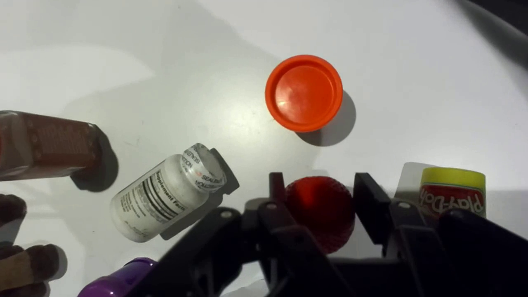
Input: Is the right half of the image free of the purple shaker?
Output: yes
Input: Which half of a mirrored copy of this photo contains the purple shaker, left or right?
Output: right
